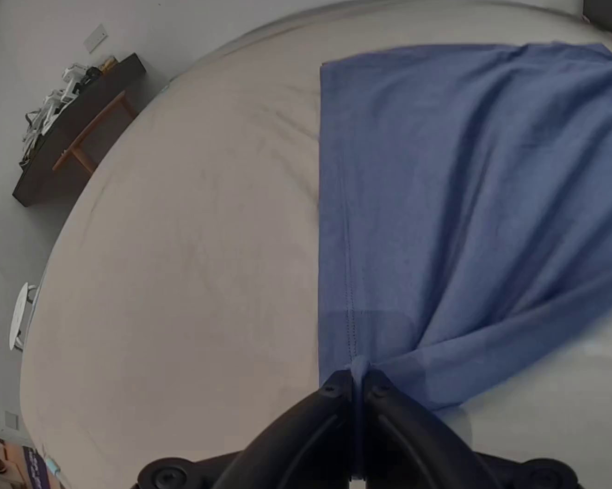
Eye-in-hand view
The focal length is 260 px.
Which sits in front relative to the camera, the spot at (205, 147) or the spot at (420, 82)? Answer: The spot at (420, 82).
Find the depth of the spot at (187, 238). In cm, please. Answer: 23.1 cm.
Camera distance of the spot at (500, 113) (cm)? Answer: 17.1 cm.
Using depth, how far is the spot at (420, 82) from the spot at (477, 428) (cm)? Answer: 31.4 cm.
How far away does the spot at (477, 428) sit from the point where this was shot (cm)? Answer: 8.9 cm.
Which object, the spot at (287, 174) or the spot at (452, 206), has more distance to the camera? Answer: The spot at (287, 174).
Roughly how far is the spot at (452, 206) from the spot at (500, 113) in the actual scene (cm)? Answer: 12.5 cm.
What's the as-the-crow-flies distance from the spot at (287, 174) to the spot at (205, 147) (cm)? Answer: 17.2 cm.
